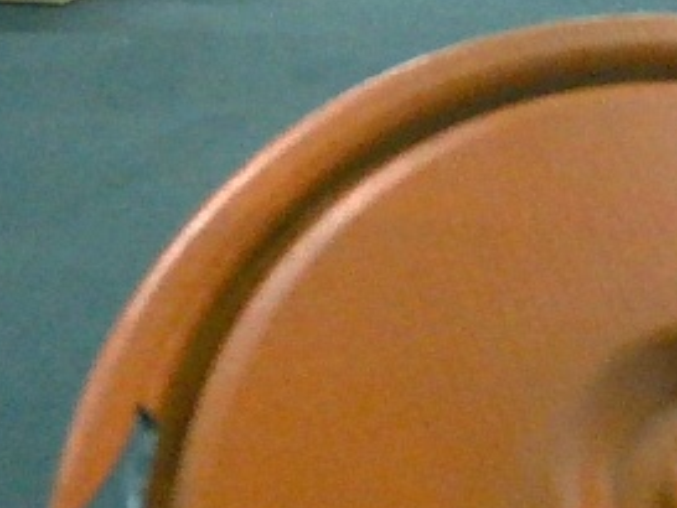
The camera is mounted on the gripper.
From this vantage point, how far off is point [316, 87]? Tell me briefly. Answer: From the viewpoint of this photo, point [316, 87] is 958 mm away.
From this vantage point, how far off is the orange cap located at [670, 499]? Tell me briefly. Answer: From the viewpoint of this photo, the orange cap located at [670, 499] is 83 mm away.
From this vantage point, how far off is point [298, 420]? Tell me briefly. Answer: From the viewpoint of this photo, point [298, 420] is 90 mm away.
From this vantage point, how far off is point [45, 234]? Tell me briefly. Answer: From the viewpoint of this photo, point [45, 234] is 682 mm away.
